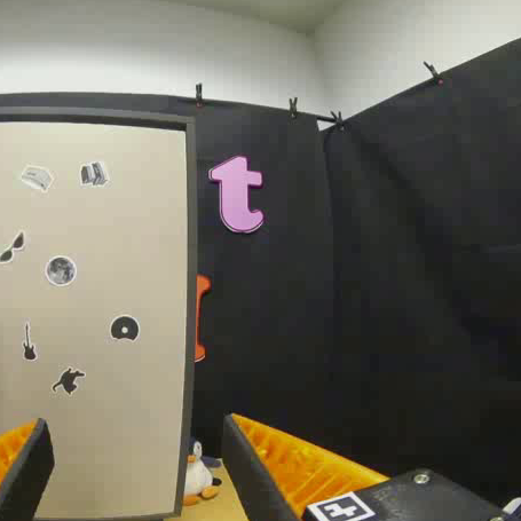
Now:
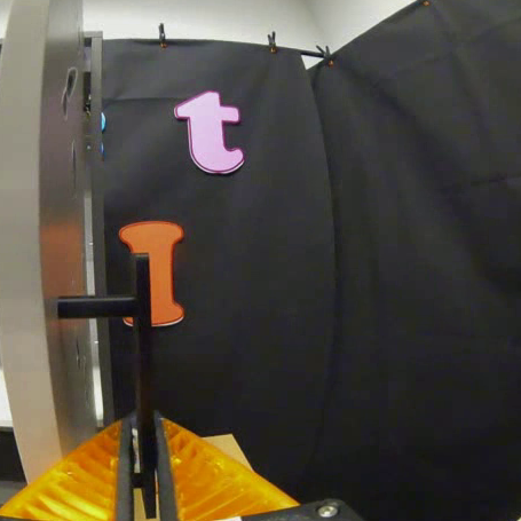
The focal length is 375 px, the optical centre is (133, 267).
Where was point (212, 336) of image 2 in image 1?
[230, 371]
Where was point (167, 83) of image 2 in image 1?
[205, 150]
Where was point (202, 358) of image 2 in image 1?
[221, 384]
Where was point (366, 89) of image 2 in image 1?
[372, 158]
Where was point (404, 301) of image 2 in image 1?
[386, 340]
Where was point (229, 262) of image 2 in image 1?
[247, 306]
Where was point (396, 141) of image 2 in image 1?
[389, 209]
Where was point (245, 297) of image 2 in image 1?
[258, 334]
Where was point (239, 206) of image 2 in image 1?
[257, 262]
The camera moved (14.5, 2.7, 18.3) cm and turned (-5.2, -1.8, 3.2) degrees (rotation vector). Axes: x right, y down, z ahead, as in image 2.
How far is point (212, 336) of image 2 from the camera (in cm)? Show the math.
Same point in image 1: (230, 371)
Lens distortion: too large to triangulate
Depth ≈ 88.4 cm
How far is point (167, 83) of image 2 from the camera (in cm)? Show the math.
Same point in image 1: (205, 150)
Lens distortion: too large to triangulate
Depth ≈ 88.8 cm
